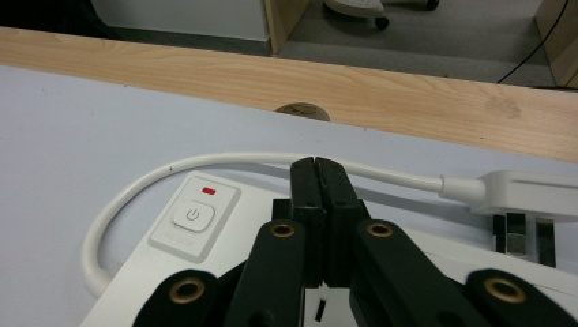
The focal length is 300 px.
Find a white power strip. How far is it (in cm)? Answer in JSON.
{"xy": [199, 237], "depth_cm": 12.6}
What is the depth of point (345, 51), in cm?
142.7
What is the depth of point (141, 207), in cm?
16.9
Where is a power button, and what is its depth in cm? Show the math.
Location: (194, 215)
Edges: (188, 229), (198, 203)
Apparent span = √((198 − 188)² + (229 − 203)²) = 28 px
True span ≈ 1.3 cm
Depth = focal length × true span / apparent span = 300 × 1.3 / 28 = 13.9 cm
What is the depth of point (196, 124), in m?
0.21
